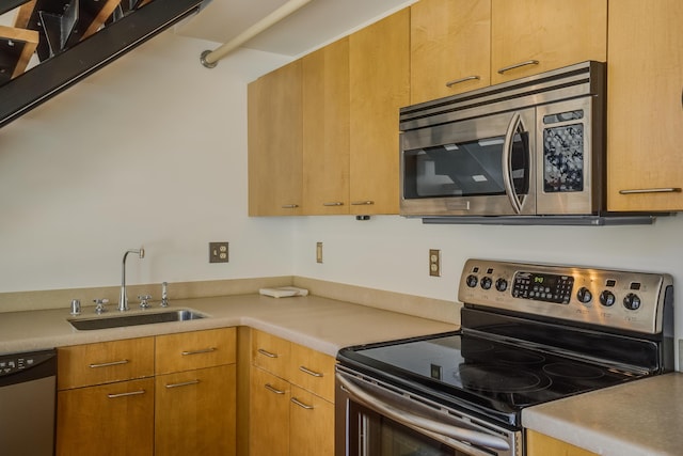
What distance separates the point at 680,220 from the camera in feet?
5.15

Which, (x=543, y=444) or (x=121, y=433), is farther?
(x=121, y=433)

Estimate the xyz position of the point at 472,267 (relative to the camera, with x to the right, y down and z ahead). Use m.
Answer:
(0.49, 0.15, 2.15)

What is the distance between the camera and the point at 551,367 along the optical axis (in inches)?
65.4

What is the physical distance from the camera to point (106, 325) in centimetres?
267

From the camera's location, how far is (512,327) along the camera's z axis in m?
1.95

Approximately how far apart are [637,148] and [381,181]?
103 centimetres

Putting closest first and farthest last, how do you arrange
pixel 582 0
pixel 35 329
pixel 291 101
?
pixel 582 0 → pixel 35 329 → pixel 291 101

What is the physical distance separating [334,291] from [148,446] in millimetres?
1183

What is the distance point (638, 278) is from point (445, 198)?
24.3 inches

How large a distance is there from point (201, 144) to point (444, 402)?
218 centimetres

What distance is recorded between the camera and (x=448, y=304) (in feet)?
7.66

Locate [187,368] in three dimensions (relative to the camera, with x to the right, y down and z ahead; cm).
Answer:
(-66, 60, 244)

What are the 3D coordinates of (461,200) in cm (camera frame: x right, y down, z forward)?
(38, -9, 183)

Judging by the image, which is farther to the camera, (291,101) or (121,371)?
(291,101)

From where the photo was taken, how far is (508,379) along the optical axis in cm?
155

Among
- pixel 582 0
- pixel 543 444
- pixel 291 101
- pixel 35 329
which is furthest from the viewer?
pixel 291 101

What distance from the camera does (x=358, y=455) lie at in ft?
5.96

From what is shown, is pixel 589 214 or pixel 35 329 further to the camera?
pixel 35 329

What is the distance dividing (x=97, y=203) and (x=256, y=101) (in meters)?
1.01

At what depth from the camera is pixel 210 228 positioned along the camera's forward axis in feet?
10.5

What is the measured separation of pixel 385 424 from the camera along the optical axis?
1712mm

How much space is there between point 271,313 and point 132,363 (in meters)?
0.62
